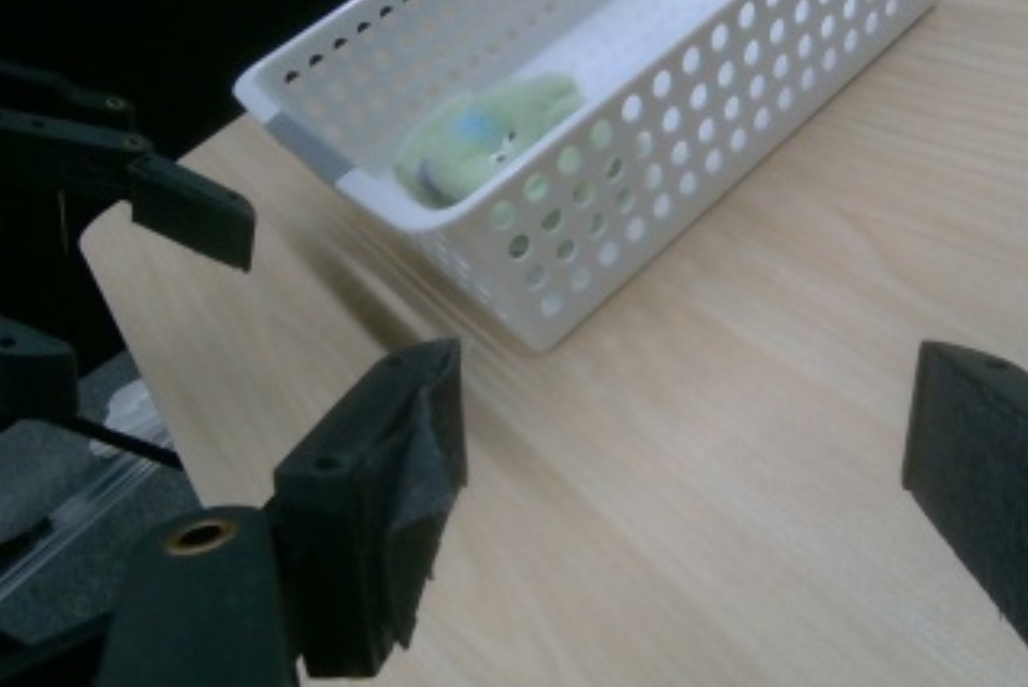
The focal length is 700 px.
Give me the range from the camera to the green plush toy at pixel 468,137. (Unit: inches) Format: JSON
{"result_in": 11.9}
